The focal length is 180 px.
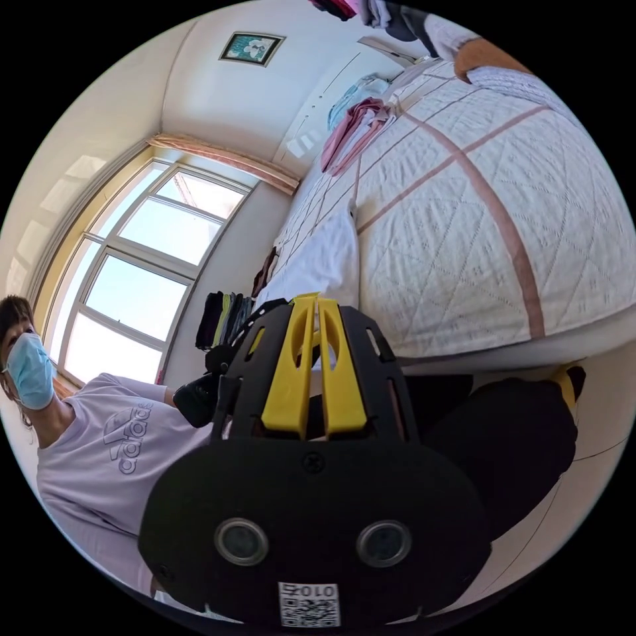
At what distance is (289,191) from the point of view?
183.0cm

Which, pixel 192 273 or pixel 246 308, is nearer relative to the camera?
pixel 246 308

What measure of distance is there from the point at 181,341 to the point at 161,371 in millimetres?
290

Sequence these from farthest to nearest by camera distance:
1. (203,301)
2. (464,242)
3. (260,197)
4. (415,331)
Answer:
(260,197) > (203,301) > (415,331) > (464,242)

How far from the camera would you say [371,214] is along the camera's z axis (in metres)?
0.224

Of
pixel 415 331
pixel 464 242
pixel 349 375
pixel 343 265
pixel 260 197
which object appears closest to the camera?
pixel 349 375

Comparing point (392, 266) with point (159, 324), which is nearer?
point (392, 266)

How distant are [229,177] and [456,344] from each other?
269.5 cm

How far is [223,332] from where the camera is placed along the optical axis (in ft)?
3.321

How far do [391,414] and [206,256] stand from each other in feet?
5.956

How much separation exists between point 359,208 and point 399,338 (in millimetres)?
217

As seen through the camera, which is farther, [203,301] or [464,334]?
[203,301]

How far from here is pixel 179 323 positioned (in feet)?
4.067

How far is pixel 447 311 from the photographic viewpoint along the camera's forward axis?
133 mm

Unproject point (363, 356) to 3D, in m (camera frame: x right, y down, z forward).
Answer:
(0.020, 0.015, 0.081)

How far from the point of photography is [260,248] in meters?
1.631

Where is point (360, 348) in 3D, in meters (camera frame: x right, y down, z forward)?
(0.020, 0.011, 0.084)

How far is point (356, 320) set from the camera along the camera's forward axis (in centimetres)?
9.9

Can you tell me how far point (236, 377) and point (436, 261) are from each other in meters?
0.163

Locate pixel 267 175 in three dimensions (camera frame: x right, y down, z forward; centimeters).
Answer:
(-56.1, -166.0, 165.3)

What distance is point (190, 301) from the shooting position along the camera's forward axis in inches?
51.41

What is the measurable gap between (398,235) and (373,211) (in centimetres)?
8.4

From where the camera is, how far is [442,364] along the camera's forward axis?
166 mm
